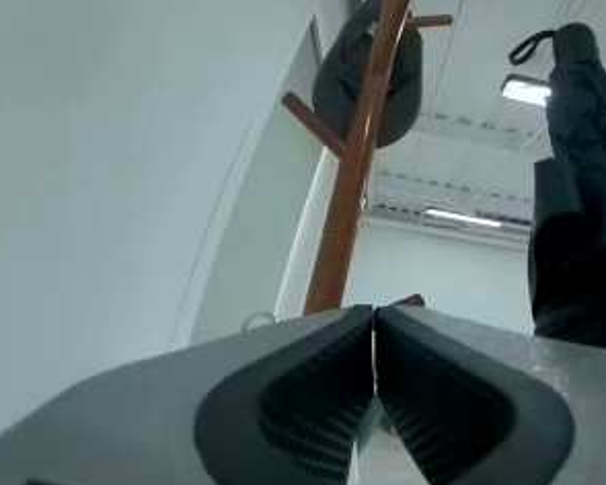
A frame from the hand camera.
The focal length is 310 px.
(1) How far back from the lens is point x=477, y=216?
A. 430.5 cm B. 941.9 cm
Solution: A
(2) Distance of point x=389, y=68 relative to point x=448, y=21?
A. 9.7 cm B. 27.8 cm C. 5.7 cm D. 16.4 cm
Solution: D
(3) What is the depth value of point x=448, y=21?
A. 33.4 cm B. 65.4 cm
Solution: A
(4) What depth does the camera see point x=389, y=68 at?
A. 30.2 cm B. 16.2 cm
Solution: A
